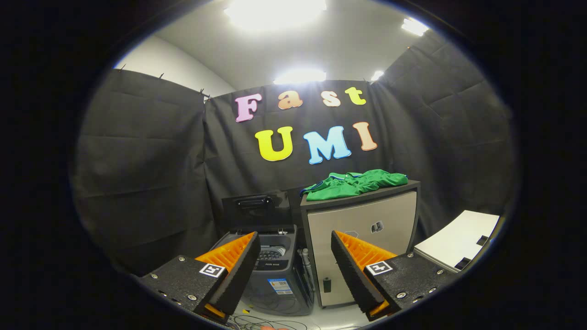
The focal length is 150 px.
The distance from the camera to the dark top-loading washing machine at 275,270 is 39.2 centimeters.
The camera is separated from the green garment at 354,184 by 45.7 centimeters.
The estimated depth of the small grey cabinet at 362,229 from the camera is 39.9 centimeters.
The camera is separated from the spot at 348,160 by 120.9 centimeters.
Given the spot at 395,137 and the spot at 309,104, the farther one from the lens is the spot at 309,104.
